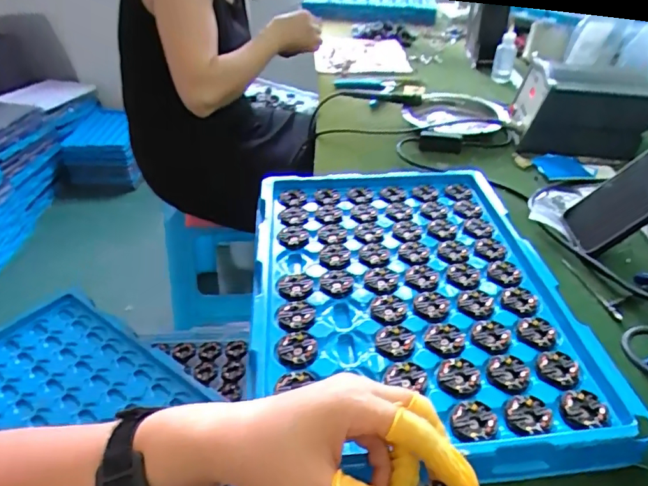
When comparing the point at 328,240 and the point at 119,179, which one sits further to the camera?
the point at 119,179

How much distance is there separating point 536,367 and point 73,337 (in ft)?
2.131

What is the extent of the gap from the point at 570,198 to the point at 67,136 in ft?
8.143

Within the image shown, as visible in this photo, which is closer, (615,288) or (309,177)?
(615,288)

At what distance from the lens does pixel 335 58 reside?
1182mm

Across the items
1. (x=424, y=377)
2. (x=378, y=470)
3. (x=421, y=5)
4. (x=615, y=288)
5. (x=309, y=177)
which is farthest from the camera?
(x=421, y=5)

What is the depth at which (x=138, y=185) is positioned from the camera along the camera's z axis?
2.426 metres

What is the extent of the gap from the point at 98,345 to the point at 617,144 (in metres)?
0.800

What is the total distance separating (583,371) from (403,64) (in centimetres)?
100.7

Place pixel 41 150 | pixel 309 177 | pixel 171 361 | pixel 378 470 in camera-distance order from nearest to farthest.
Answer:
pixel 378 470 < pixel 309 177 < pixel 171 361 < pixel 41 150

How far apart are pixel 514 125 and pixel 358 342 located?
0.486 m

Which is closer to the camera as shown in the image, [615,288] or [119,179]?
[615,288]

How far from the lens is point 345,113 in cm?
86.5

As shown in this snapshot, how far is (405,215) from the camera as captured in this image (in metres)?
0.548

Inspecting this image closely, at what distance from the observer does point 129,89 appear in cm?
117.4

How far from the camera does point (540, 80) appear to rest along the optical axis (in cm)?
71.4

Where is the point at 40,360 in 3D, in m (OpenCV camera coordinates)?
(-0.402, 0.167, 0.713)

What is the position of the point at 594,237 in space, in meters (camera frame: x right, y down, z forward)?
(0.283, -0.006, 0.500)

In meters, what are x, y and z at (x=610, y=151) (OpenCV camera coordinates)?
(0.413, -0.132, 0.686)

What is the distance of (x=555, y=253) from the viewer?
50.0 cm

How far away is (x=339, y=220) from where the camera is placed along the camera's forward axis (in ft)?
1.788

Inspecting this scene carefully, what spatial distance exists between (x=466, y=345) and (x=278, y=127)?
974 mm

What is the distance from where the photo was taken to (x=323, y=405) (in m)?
0.262
